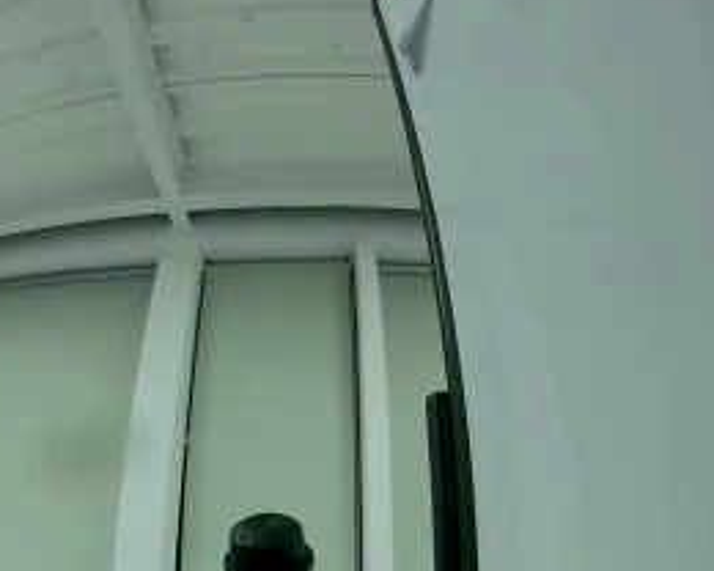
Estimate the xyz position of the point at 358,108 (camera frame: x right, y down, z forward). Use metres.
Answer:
(0.018, -0.748, 1.796)

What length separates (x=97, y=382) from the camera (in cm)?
157.8

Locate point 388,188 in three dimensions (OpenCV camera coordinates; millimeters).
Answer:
(147, -449, 1991)

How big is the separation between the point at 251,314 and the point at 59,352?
0.945 metres

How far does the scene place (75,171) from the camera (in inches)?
69.76

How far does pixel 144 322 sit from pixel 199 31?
1.239 meters

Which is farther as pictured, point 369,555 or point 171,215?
point 171,215

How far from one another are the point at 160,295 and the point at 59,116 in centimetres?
92.9

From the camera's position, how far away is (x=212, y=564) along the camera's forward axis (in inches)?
49.91

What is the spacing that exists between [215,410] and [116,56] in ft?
4.726

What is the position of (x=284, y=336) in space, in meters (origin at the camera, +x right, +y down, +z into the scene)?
(-0.322, 0.220, 1.836)

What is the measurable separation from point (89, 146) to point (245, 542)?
2.140 metres

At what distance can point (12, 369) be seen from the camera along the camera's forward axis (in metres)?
1.550

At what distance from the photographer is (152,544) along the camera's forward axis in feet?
3.850

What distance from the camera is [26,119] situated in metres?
1.534

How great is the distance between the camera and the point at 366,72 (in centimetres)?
168.4

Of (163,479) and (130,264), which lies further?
(130,264)

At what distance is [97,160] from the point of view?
5.777 feet

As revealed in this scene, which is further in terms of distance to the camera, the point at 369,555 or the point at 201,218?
the point at 201,218

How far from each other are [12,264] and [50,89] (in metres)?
0.906

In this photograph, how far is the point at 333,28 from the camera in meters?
1.544
